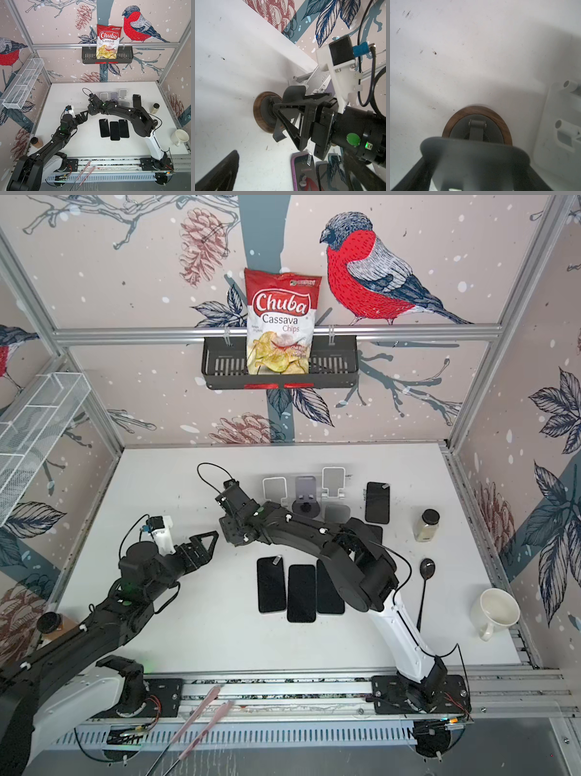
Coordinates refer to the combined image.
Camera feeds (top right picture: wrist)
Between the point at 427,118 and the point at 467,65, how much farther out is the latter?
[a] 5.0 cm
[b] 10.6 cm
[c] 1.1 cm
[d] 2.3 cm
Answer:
d
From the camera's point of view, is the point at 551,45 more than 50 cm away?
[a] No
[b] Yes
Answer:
a
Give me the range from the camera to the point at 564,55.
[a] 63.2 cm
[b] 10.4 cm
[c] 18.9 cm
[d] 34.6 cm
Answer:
c
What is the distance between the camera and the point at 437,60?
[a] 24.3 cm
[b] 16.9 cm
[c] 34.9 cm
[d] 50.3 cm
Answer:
b
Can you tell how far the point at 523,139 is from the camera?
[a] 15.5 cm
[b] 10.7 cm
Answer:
a
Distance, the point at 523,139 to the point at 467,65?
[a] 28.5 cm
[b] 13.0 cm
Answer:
b
